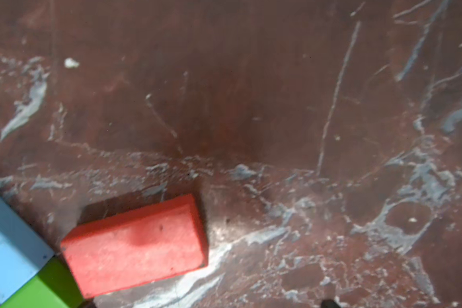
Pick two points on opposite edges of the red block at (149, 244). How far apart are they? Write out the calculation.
Real size ≈ 6.3 cm
Edges: (69, 267), (203, 229)
Size in pixels = √((203 - 69)² + (267 - 229)²) = 139 px
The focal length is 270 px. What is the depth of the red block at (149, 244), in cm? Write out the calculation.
Distance = focal length · real size / size in pixels = 270 · 6.3 / 139 = 12.2 cm
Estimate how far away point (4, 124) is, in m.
0.12
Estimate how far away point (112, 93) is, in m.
0.12
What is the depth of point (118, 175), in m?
0.13
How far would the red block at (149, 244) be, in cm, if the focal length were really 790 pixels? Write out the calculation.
Distance = focal length · real size / size in pixels = 790 · 6.3 / 139 = 35.8 cm
